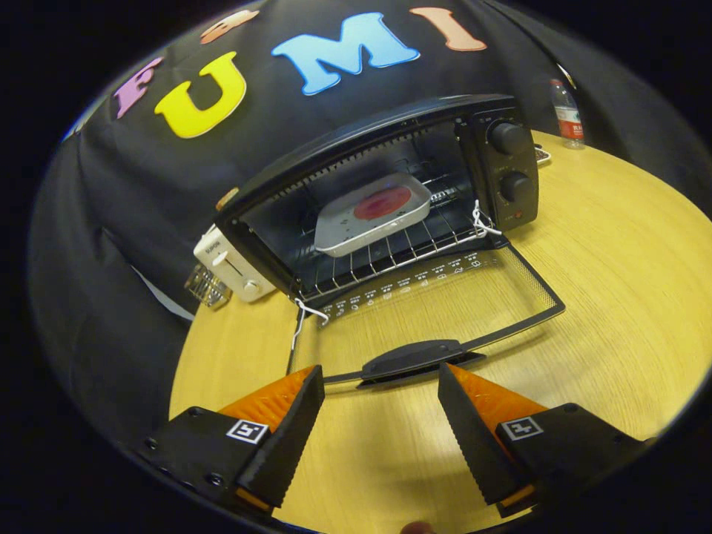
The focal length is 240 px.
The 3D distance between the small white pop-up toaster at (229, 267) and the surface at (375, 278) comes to 0.237 m.
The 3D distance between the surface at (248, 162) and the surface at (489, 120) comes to 0.619 m.
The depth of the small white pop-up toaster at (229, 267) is 0.356 m.
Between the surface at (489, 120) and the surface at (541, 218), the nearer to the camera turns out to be the surface at (489, 120).
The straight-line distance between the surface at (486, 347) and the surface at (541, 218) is 0.201 m.
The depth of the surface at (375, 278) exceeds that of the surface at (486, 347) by 0.118 m.
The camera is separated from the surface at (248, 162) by 0.568 m.
